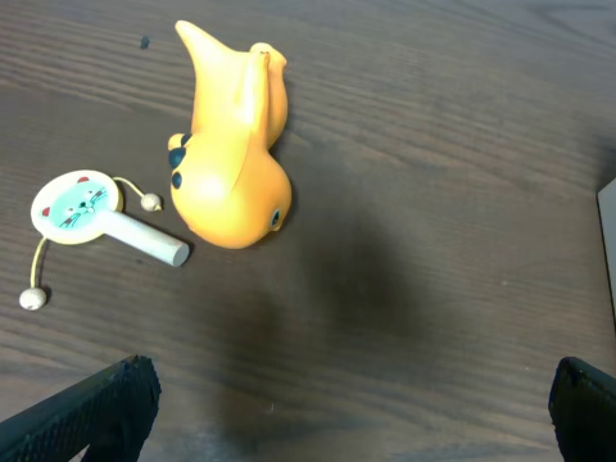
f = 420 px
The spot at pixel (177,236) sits 27.2 centimeters from the camera.
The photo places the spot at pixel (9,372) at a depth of 23.2 centimeters.
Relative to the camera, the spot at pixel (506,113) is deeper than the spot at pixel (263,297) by 8.6 centimeters.
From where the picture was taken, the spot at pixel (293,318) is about 25.2 centimeters away.
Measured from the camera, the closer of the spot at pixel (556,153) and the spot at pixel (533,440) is the spot at pixel (533,440).
